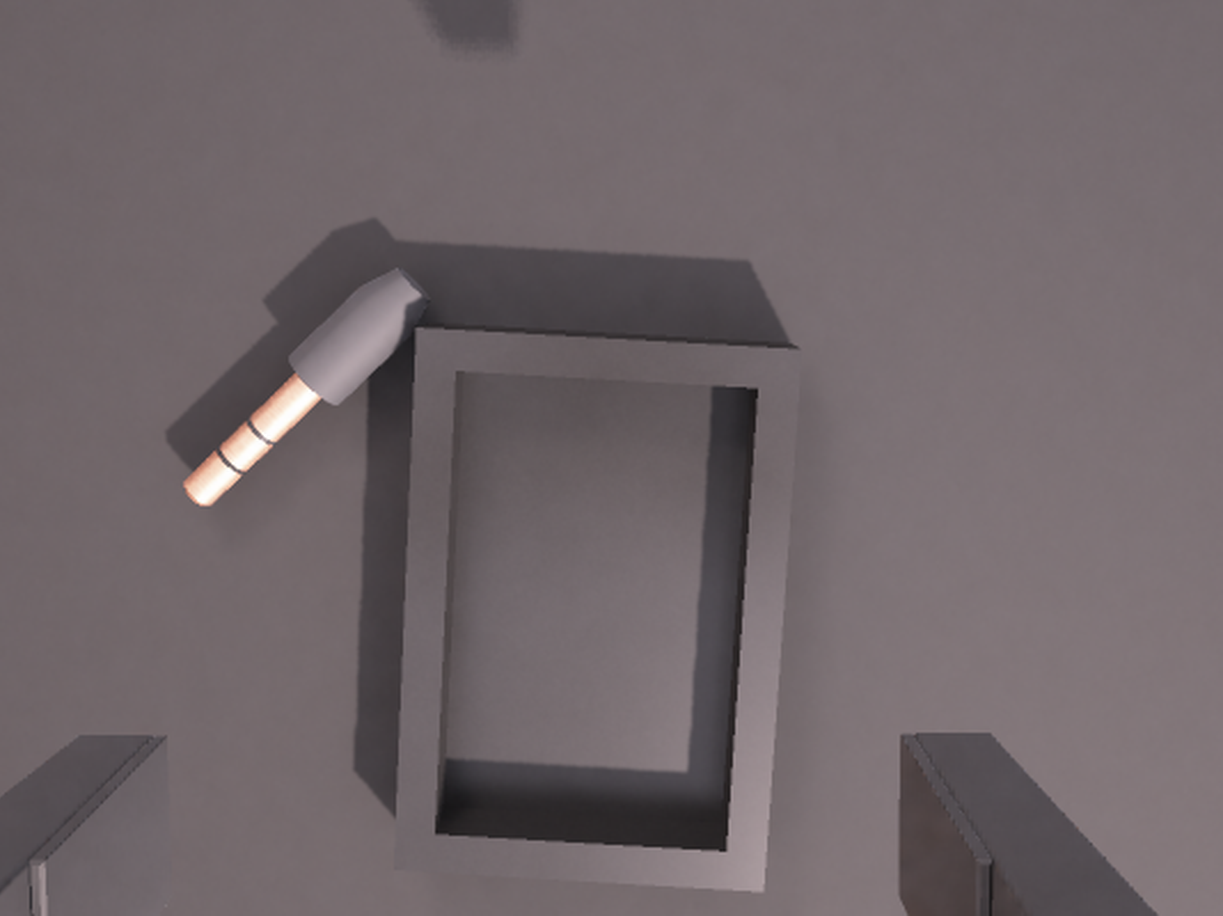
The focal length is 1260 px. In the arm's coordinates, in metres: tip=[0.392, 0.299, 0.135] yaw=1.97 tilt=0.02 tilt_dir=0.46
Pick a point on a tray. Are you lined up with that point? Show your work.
Tray: pixel (594, 605)
Going straight down, the gripper lands at: (567, 590)
Error right in the image ≈ 0.005 m
Error up in the image ≈ -0.002 m
Image right, in the arm's axes = (cos(yaw), sin(yaw)) = (cos(1.97), sin(1.97)) = (-0.389, 0.921)
Image up, in the arm's axes = (-sin(yaw), cos(yaw)) = (-0.921, -0.389)
Move = error right * image right + error up * image up = 0.005 * (-0.389, 0.921) + (-0.002) * (-0.921, -0.389) = (0.000, 0.005) m
New position = tip + move = (0.392, 0.299) + (0.000, 0.005) = (0.392, 0.304) m
Distance to move = sqrt(0.000^2 + 0.005^2) = 0.005 m
Lined up (within 0.02 m)? 0.005 < 0.02, so yes
